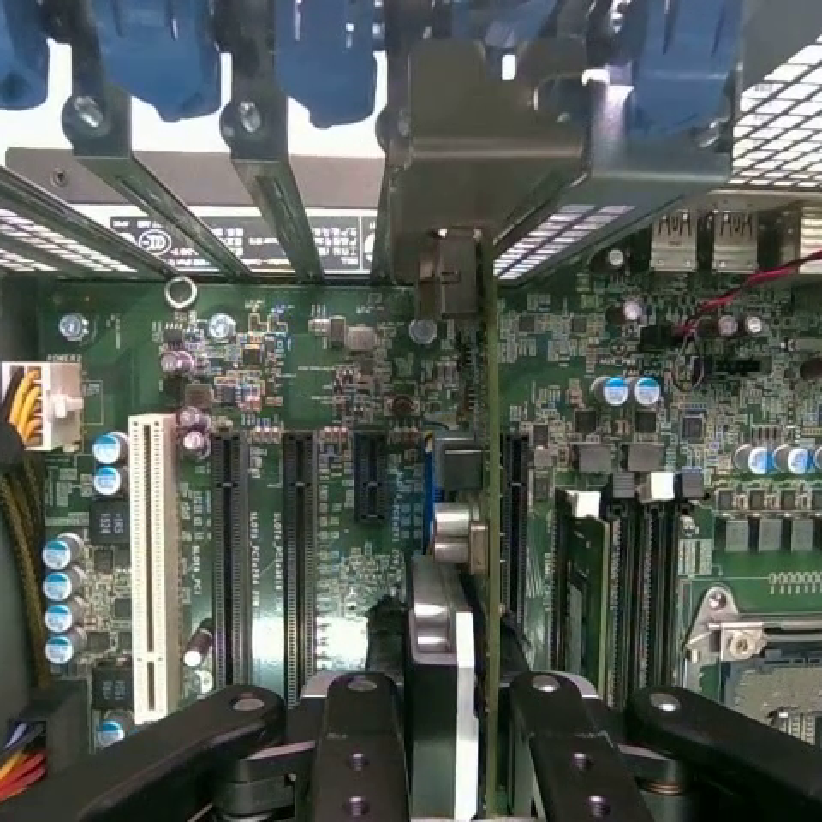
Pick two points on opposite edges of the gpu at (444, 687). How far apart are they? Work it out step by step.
True size ≈ 1.2 cm
Opposite edges: (404, 689), (474, 686)
Size in the image = sqrt((474 - 404)^2 + (689 - 686)^2) = 70 px
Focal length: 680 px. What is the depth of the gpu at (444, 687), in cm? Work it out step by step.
Depth = focal length * true size / size in the image = 680 * 1.2 / 70 = 11.7 cm
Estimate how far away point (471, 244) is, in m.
0.131
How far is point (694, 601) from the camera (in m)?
0.208
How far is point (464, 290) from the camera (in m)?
0.132
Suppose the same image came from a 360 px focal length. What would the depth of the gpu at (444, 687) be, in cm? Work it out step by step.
Depth = focal length * true size / size in the image = 360 * 1.2 / 70 = 6.2 cm
